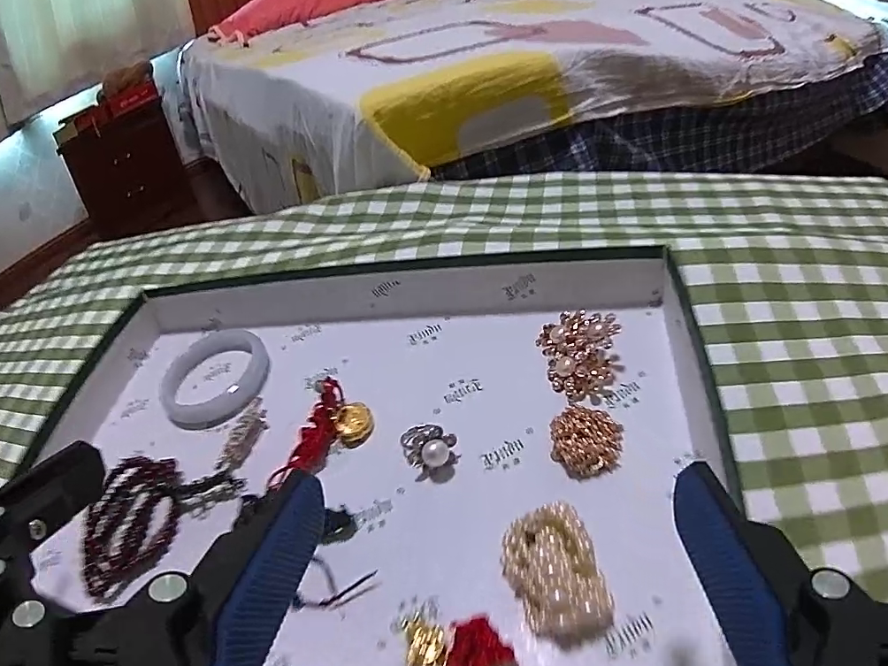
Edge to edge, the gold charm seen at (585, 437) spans 1.1 inches.
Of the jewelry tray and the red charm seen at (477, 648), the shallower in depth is the red charm.
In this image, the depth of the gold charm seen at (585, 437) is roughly 8.3 inches.
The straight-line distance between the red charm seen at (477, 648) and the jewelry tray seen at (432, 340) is 6.4 inches.
